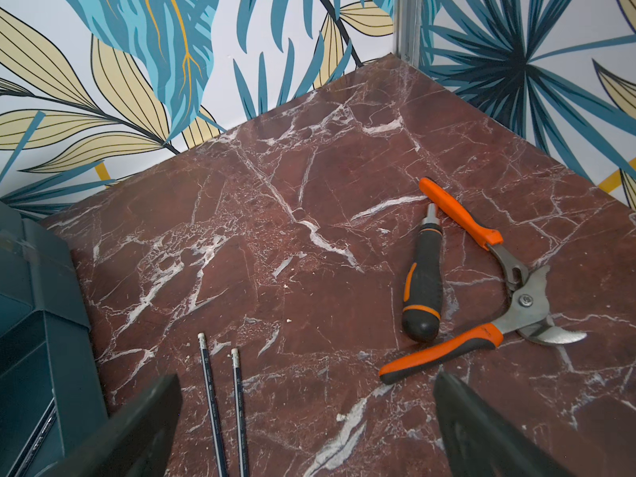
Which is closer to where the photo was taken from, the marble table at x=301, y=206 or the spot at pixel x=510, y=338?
the spot at pixel x=510, y=338

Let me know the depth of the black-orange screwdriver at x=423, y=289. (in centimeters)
around 25.6 cm

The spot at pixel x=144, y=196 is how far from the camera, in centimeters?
around 47.9 cm

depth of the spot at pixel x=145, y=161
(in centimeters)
around 54.8 cm

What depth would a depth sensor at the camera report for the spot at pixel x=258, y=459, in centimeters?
around 24.0 cm

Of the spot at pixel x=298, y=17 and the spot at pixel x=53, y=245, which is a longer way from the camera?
the spot at pixel x=298, y=17

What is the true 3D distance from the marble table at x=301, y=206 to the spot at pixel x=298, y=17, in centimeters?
around 34.9 cm

